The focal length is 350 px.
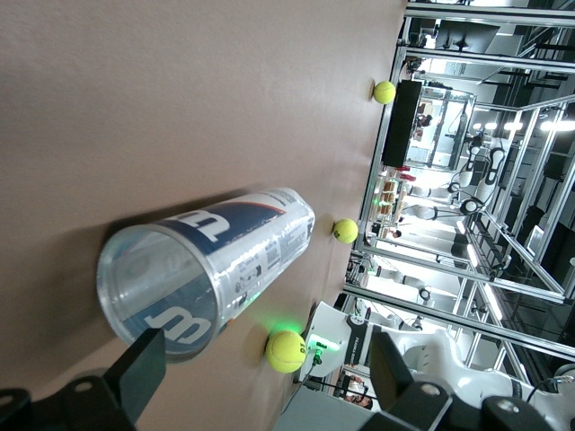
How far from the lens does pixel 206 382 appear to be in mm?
362

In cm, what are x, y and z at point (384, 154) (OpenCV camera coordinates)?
(55.8, -38.4, 207.1)

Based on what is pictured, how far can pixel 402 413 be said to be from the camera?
3.79 inches

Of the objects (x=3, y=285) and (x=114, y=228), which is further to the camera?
(x=114, y=228)

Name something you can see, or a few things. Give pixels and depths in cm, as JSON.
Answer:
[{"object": "can", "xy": [207, 268], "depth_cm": 18.3}]

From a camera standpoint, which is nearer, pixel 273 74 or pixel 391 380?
pixel 391 380

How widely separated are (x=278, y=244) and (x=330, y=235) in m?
0.691

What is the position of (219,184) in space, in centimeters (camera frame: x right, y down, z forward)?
(-6.0, -2.9, 29.5)

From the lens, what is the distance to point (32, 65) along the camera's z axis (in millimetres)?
132

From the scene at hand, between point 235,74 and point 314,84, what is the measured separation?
9.27 inches

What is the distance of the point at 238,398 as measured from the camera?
48.6 centimetres

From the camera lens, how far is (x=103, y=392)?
0.106m

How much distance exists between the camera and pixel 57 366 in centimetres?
17.6

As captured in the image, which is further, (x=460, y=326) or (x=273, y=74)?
(x=460, y=326)

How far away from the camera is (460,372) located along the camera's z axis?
0.800 metres

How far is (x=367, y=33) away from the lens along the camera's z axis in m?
0.759

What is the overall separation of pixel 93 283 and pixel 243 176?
6.95 inches

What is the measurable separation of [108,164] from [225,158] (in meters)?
0.126
